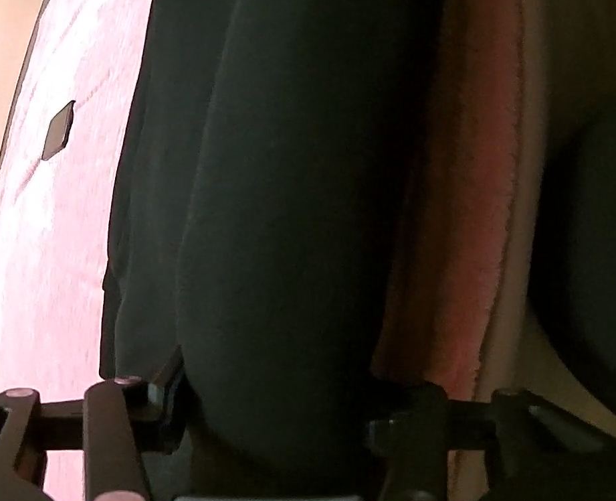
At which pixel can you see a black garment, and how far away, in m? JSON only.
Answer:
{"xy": [310, 147], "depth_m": 0.101}

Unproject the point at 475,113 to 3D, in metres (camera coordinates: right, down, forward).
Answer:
(0.044, -0.035, 0.122)

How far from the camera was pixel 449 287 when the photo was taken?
12.5 cm

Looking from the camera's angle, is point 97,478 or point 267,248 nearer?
point 97,478

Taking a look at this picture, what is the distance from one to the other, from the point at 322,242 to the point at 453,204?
1.65 inches

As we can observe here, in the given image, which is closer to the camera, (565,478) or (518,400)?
(565,478)

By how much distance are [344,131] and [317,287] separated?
32 mm

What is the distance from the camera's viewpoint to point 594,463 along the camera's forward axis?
0.06 metres

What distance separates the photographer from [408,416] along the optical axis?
90 millimetres

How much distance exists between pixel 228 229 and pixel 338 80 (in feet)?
0.13

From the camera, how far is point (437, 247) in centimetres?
12.5

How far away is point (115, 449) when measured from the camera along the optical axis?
0.241 ft

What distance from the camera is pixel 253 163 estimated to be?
0.10 meters

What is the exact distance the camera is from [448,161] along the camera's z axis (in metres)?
0.12

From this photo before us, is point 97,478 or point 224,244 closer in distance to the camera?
point 97,478

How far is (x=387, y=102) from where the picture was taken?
0.10 metres

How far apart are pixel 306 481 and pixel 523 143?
0.10 m

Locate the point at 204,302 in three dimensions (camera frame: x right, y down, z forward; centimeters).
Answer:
(-2.3, 1.2, 11.1)

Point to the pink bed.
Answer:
(54, 242)
